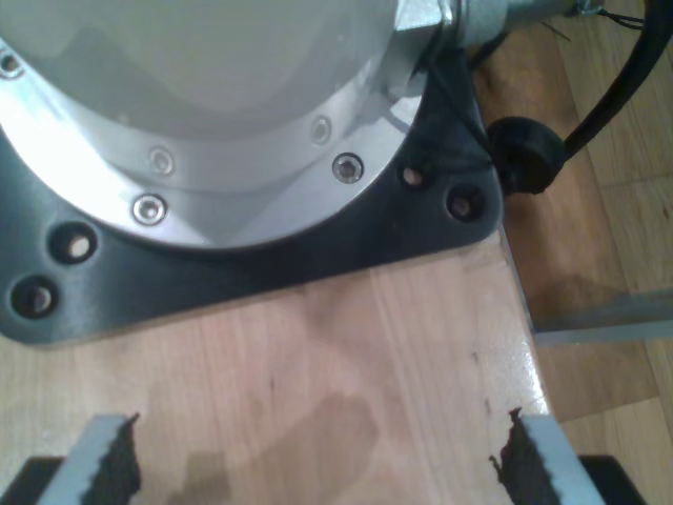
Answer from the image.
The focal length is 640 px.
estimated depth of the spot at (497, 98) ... 101.5 centimeters.
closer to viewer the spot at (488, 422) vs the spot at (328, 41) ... The spot at (328, 41).
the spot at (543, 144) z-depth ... 19.0 centimeters.
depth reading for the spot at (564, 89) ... 103.0 centimeters.
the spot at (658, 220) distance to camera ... 101.0 centimeters.
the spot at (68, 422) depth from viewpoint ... 17.3 centimeters.
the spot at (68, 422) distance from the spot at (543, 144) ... 15.4 centimeters.
